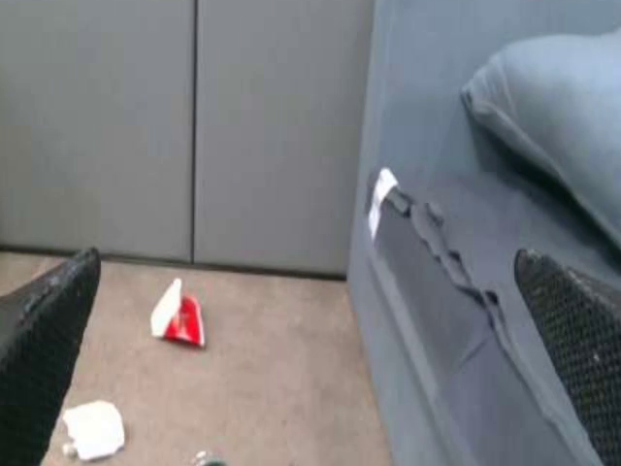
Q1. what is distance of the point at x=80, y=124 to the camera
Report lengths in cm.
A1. 112.4 centimeters.

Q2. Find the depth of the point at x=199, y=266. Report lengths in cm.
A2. 123.0 centimeters.

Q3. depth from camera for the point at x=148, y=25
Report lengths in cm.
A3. 106.7 centimeters.

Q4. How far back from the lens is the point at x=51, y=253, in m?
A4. 1.217 meters.

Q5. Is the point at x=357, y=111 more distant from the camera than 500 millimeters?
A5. Yes.

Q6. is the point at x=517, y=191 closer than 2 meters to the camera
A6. Yes.

